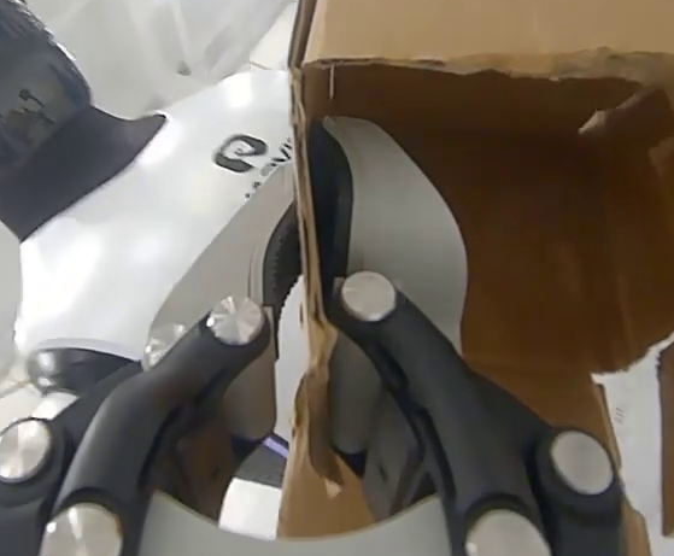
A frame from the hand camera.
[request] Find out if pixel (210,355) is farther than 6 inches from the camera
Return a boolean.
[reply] False
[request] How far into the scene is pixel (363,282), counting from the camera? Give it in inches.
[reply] 3.6
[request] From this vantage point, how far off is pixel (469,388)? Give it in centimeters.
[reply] 8.1
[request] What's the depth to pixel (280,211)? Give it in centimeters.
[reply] 10.9
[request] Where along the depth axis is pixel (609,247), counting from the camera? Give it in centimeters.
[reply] 16.9
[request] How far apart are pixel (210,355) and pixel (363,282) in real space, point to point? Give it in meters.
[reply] 0.026
